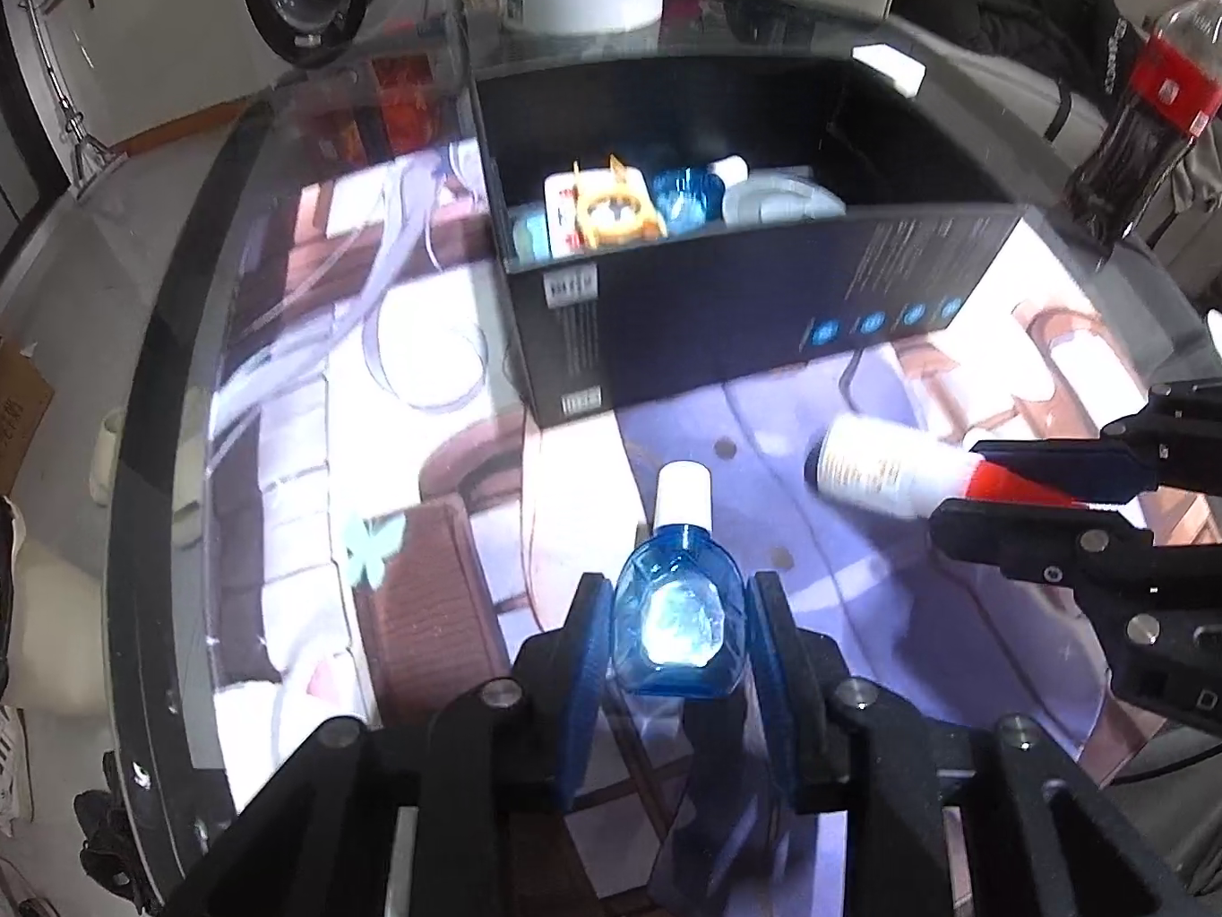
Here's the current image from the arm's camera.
To land on the black box at x=641, y=321, should the small blue bottle move up or down on screen?
=> up
Does the small blue bottle have a width above 40 mm?
=> nope
